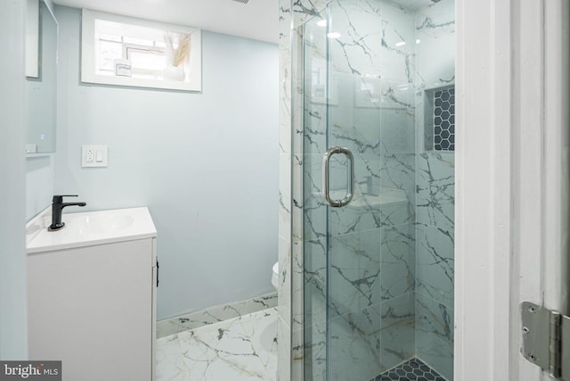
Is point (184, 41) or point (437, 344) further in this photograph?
point (184, 41)

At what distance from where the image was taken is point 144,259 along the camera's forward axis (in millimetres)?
1468

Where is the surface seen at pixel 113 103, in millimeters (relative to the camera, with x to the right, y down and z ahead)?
(-1102, -555, 1923)

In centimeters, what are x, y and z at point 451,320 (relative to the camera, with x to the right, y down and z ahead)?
(94, 73, 168)

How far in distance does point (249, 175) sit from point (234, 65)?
2.74 feet

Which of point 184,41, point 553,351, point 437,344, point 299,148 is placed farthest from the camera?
point 184,41

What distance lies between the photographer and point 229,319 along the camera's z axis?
2.32 metres

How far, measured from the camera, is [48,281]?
129 centimetres

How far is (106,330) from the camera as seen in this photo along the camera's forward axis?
1412 millimetres

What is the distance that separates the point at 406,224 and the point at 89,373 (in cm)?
175

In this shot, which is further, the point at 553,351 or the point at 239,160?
the point at 239,160

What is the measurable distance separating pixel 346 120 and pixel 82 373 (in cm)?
166

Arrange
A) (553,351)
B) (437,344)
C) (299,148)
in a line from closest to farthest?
(553,351) → (299,148) → (437,344)

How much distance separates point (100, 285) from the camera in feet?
4.54

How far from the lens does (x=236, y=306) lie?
2363mm

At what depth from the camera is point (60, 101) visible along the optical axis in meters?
1.79

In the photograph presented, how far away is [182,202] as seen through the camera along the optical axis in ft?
7.07

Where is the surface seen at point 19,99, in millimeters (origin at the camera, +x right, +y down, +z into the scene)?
(-383, -131, 432)

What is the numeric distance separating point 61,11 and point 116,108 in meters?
0.60

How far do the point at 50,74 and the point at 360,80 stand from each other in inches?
65.0

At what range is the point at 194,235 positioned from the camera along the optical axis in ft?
7.26

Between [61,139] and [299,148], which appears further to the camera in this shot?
[61,139]

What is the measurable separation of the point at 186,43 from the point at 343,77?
4.57 feet
